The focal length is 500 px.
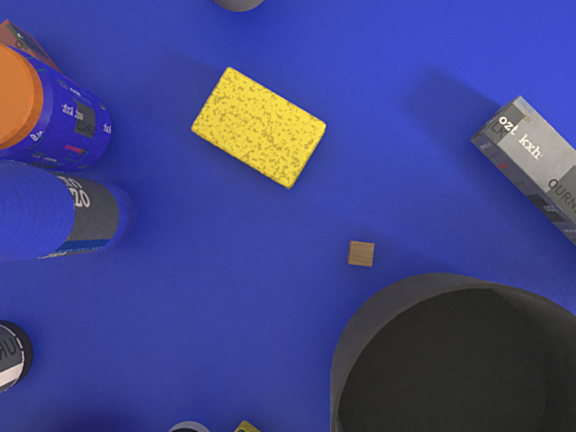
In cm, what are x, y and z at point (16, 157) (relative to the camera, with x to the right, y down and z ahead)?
(-18.8, -4.1, 36.2)

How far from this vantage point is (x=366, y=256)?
0.423 metres

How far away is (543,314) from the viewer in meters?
0.373

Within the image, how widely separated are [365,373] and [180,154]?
253 millimetres

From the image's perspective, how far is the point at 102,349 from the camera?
0.453m

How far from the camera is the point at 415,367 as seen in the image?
43.4cm

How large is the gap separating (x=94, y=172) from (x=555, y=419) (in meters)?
0.449

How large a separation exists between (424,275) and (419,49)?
20.2cm

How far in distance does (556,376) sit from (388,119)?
0.263 metres

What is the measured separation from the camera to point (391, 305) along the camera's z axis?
350mm

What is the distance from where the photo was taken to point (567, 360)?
1.258ft

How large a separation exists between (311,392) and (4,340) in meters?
0.258

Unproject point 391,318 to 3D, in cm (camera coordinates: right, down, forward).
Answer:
(6.8, 6.7, 32.7)

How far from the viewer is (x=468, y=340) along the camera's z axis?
17.00 inches

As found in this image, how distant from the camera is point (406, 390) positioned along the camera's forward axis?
0.434 m

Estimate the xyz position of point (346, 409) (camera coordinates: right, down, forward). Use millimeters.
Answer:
(51, 169, 436)

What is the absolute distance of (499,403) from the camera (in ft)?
1.407

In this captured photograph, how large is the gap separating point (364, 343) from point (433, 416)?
6.26 inches
